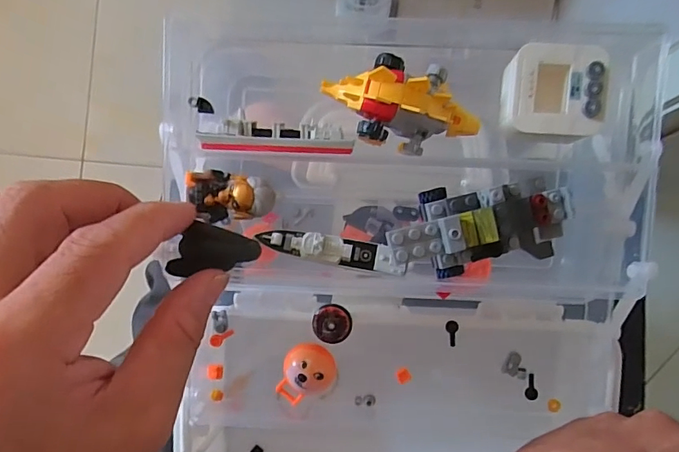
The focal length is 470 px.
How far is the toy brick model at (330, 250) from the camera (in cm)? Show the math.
Edges: (255, 237), (407, 265)
Physical size ≈ 7.8 cm
Apparent size = √((407 - 255)² + (265 - 237)²) = 155 px
Depth = focal length · physical size / apparent size = 470 · 7.8 / 155 = 23.7 cm
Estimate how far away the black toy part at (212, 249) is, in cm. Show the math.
Edges: (178, 249), (261, 249)
Physical size ≈ 3.9 cm
Apparent size = 261 - 178 = 83 px
Depth = focal length · physical size / apparent size = 470 · 3.9 / 83 = 22.1 cm
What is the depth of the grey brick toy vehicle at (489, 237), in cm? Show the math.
Edges: (387, 245), (570, 211)
Physical size ≈ 8.6 cm
Apparent size = √((570 - 387)² + (245 - 211)²) = 186 px
Depth = focal length · physical size / apparent size = 470 · 8.6 / 186 = 21.7 cm
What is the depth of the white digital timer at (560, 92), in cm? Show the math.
Edges: (500, 91), (606, 91)
Physical size ≈ 4.9 cm
Apparent size = 606 - 500 = 106 px
Depth = focal length · physical size / apparent size = 470 · 4.9 / 106 = 21.7 cm
